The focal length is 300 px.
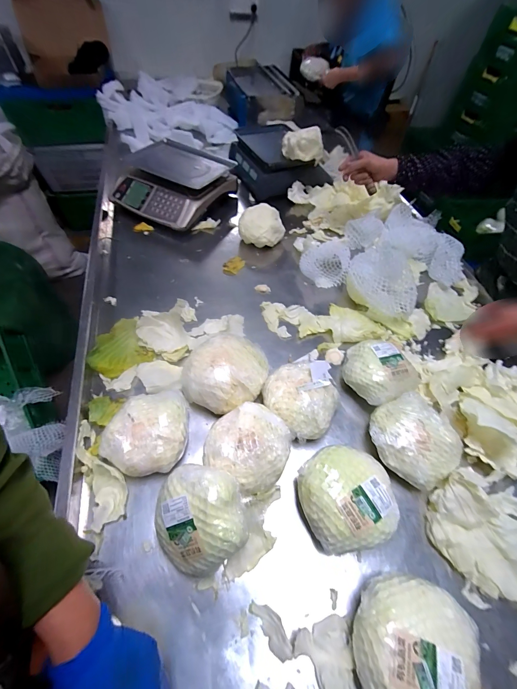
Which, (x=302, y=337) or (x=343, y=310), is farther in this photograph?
(x=343, y=310)

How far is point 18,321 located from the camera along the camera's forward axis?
4.856ft

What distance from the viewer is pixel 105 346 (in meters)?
0.686

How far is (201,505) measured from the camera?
436 millimetres

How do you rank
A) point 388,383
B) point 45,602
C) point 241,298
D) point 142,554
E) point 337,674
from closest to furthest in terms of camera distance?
point 45,602
point 337,674
point 142,554
point 388,383
point 241,298

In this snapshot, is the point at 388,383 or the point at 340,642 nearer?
the point at 340,642

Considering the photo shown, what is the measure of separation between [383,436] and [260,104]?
5.195 feet

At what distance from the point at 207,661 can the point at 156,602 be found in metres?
0.106

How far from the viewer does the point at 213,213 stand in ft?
3.540

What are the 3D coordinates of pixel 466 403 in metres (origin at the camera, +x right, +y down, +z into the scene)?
(0.410, 0.117, 0.590)

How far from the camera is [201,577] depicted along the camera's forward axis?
0.476 metres

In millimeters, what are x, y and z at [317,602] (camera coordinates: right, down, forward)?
(95, 410, 475)

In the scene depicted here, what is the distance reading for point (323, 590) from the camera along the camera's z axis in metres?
0.484

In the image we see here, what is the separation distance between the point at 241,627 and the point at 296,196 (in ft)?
4.050

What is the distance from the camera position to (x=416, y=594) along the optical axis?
0.426 metres

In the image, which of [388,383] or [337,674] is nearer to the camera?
[337,674]

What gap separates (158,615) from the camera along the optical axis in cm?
45.5

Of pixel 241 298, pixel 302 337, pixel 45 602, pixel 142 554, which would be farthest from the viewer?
pixel 241 298

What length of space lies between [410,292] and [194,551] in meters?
0.738

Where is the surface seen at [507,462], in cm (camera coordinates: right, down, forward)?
(48.1, 22.8, 57.7)

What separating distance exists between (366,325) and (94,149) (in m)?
2.080

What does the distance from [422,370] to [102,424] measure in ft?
2.376

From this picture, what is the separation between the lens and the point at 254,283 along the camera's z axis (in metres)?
0.887
